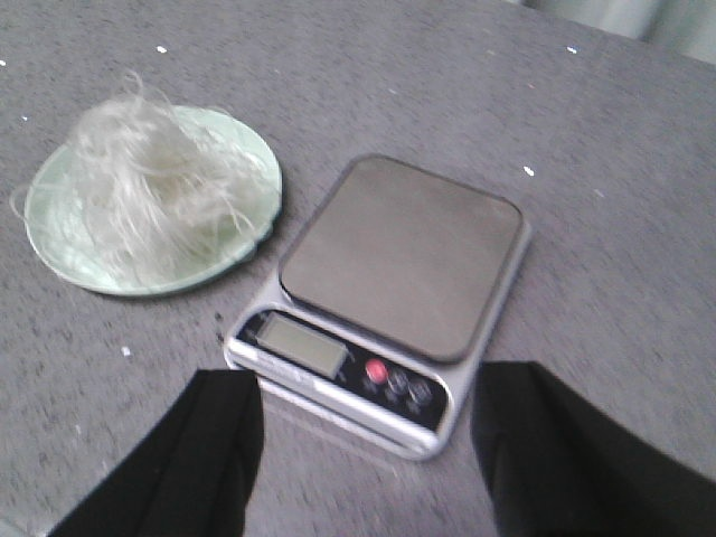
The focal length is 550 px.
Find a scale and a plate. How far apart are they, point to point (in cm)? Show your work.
Scale: pixel (366, 329), depth ≈ 34.2 cm
Plate: pixel (46, 207), depth ≈ 40.8 cm
Offset in the image plane ≈ 24.7 cm
Depth offset = 40.8 - 34.2 = 6.6 cm
Distance = sqrt(offset in the image plane^2 + depth offset^2) = sqrt(24.7^2 + 6.6^2) = 25.6 cm
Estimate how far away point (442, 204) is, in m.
0.40
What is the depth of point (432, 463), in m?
0.33
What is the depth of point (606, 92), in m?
0.53
